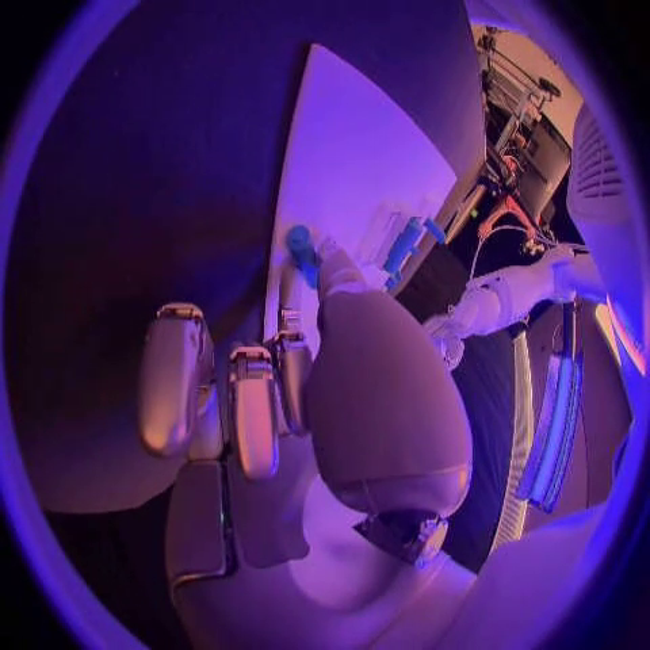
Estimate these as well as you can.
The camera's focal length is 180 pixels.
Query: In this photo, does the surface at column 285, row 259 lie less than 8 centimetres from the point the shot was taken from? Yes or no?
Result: No
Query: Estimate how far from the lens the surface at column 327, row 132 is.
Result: 7.1 centimetres
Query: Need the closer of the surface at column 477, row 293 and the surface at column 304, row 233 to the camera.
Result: The surface at column 304, row 233
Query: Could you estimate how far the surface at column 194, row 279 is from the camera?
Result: 8.0 centimetres
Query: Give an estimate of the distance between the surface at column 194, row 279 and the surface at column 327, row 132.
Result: 8.9 centimetres
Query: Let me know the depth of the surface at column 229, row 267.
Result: 9.3 centimetres
